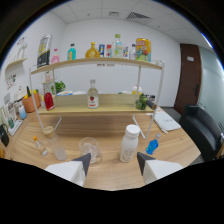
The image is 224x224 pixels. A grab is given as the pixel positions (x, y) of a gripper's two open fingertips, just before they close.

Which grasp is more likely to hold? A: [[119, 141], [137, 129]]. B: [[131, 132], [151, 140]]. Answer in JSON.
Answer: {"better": "A", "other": "finger_hits_object"}

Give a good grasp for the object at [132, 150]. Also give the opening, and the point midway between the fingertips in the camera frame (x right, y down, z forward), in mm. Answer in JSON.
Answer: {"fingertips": [[120, 135], [141, 140]], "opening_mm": 60, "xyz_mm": [53, 70, 233]}

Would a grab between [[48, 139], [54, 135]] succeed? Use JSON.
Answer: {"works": false, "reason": "too_narrow"}

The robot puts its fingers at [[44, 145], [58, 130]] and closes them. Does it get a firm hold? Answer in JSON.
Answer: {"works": true}

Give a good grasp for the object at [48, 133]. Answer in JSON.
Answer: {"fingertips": [[44, 141], [59, 133]]}

